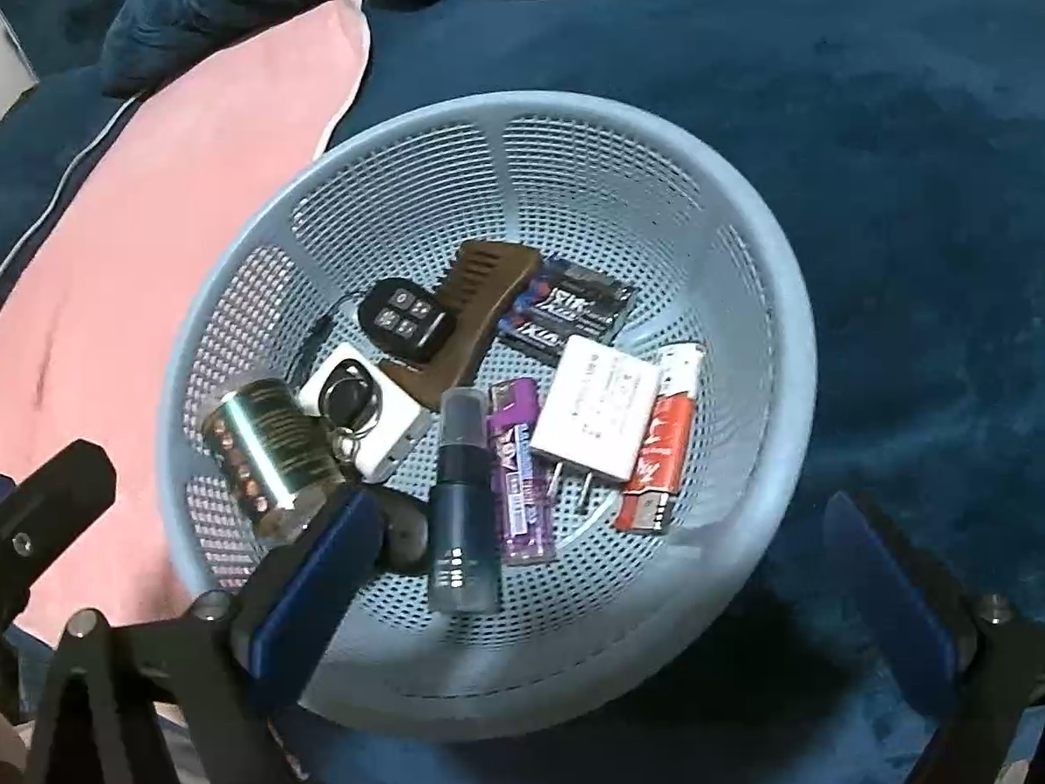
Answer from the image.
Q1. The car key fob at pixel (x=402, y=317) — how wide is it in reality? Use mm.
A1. 36 millimeters.

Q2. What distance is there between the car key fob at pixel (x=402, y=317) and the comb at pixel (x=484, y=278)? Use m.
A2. 0.044 meters.

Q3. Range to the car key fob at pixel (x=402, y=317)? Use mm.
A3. 242 millimeters.

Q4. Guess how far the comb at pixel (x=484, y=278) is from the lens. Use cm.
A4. 25.7 centimeters.

